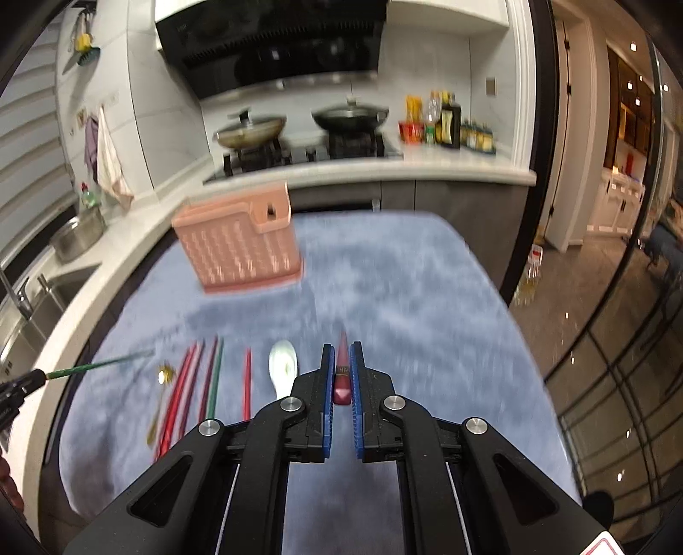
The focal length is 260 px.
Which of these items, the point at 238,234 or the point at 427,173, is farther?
the point at 427,173

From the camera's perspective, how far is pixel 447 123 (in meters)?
0.938

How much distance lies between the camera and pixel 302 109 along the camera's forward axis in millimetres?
1109

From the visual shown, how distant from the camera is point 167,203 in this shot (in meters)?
0.758

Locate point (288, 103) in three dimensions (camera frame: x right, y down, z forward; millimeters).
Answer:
(-274, -924, 1083)

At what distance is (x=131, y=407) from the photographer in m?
0.247

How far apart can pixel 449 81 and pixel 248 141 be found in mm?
1088

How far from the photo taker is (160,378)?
287 millimetres

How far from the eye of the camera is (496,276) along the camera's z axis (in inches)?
44.63

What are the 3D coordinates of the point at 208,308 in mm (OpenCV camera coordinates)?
(-221, 35, 397)

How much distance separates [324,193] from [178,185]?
646 mm

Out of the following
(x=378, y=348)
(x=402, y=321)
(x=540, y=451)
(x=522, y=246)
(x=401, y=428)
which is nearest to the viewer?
(x=401, y=428)

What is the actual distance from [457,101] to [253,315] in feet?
4.860

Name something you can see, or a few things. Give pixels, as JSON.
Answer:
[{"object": "dark red chopstick", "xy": [342, 363]}]

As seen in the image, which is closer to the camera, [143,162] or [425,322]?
[425,322]

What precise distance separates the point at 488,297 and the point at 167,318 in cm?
52.1

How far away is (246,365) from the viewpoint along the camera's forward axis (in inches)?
11.99

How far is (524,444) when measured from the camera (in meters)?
0.186
